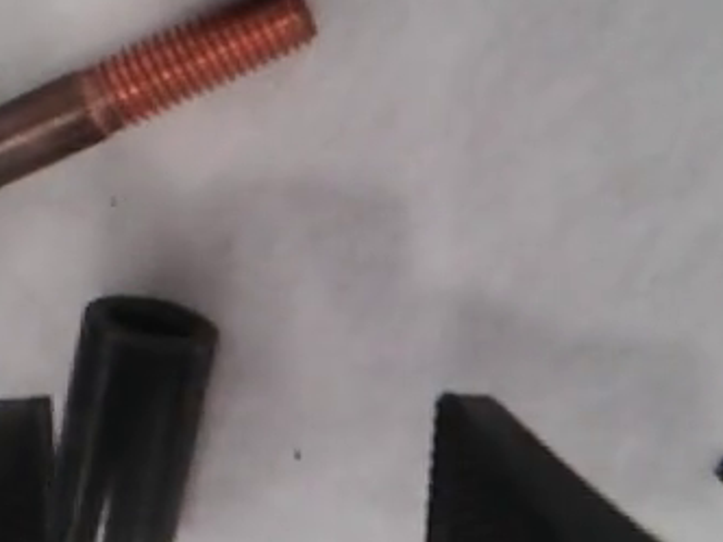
estimated depth of the black sleeve located at [131, 445] = 13.2 cm.
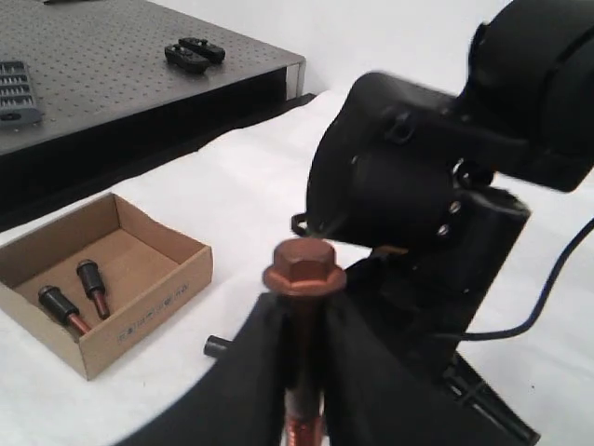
estimated depth of point [557, 118] = 19.4 cm.
